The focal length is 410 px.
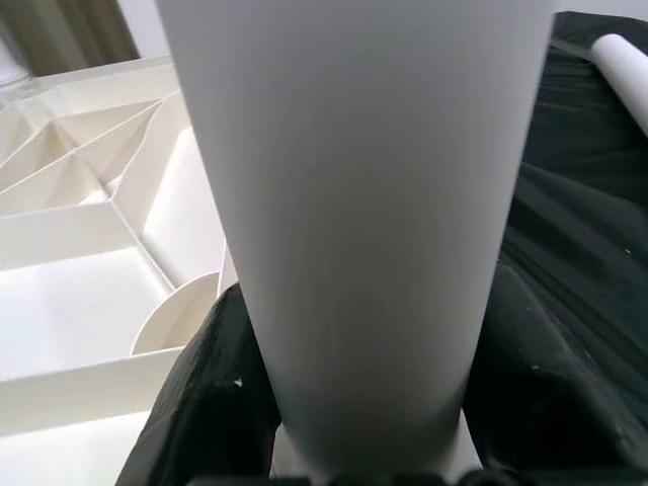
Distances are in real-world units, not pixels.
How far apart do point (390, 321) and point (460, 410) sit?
0.026 m

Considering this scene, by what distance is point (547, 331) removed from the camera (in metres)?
0.057

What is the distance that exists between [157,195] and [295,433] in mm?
197

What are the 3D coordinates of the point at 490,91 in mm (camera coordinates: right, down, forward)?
(19, -17, 47)

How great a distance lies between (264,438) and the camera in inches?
2.53

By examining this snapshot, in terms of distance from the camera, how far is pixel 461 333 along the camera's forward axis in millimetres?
55

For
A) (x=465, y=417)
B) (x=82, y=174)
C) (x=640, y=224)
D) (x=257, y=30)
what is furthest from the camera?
(x=82, y=174)

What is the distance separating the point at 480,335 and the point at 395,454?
23 millimetres

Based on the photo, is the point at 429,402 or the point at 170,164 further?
the point at 170,164

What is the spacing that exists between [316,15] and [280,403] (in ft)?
0.179

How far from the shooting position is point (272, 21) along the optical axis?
0.043 m

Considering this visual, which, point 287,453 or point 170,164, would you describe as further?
point 170,164

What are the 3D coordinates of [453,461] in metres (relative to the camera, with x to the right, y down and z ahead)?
(0.022, 0.038, 0.069)

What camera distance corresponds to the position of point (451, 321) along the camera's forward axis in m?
0.053

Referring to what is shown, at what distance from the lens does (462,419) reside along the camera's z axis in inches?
2.62

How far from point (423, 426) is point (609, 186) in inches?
7.59

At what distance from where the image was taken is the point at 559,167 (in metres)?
0.222

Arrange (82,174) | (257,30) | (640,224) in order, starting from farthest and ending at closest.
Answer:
(82,174) → (640,224) → (257,30)

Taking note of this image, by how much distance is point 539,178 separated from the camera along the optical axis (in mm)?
216

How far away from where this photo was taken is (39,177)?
0.732ft

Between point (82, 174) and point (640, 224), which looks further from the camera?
point (82, 174)

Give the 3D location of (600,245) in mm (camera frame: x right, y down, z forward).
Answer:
(115, 3, 170)

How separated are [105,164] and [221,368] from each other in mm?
235
